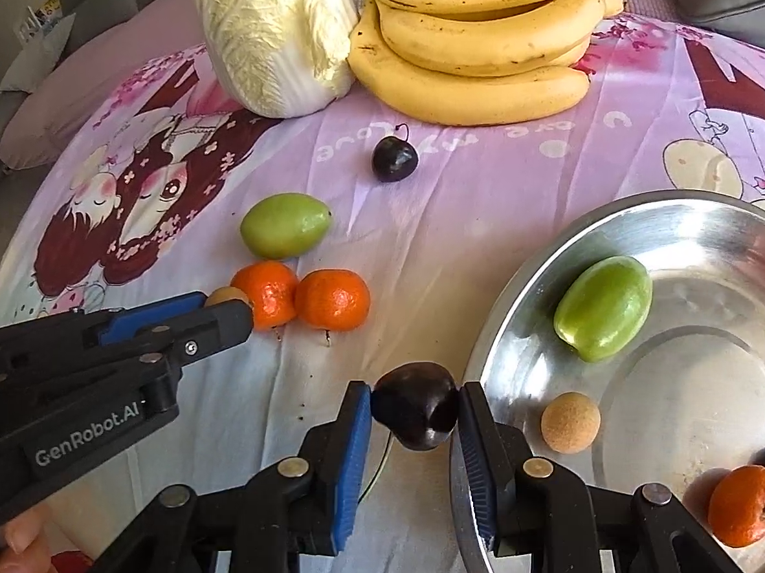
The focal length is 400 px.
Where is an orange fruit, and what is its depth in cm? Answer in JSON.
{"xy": [267, 282], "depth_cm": 19.3}
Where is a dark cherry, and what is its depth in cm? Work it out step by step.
Pixel: (393, 160)
Endpoints: (371, 158), (418, 158)
Size in the image = 418 - 371 = 47 px
Actual size ~ 2.8 cm
Depth = focal length * actual size / size in the image = 400 * 2.8 / 47 = 23.8 cm
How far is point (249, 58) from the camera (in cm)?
21.6
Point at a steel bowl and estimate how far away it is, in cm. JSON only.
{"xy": [749, 356], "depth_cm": 15.0}
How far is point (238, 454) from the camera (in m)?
0.184
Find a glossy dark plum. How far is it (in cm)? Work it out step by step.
Pixel: (415, 402)
Endpoints: (387, 373), (451, 432)
Size in the image = sqrt((451 - 387)**2 + (432 - 373)**2) = 87 px
Actual size ~ 2.7 cm
Depth = focal length * actual size / size in the image = 400 * 2.7 / 87 = 12.4 cm
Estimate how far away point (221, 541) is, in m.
0.064
